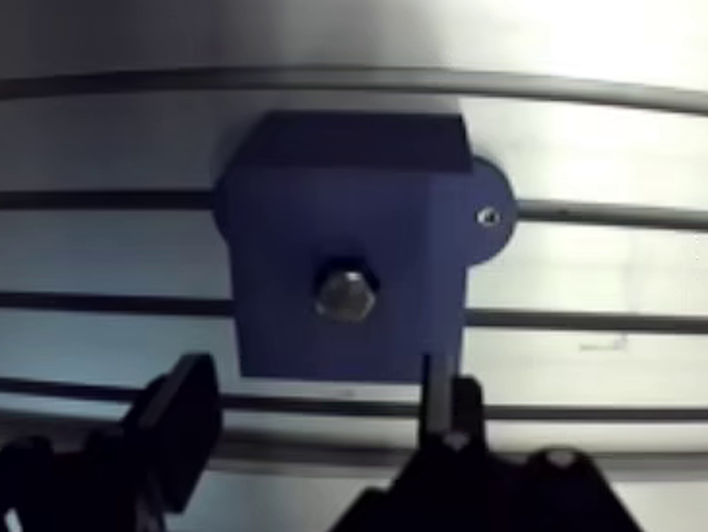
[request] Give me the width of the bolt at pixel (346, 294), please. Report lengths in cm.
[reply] My estimate is 1.8cm.
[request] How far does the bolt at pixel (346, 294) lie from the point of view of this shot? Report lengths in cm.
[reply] Its depth is about 22.1cm.
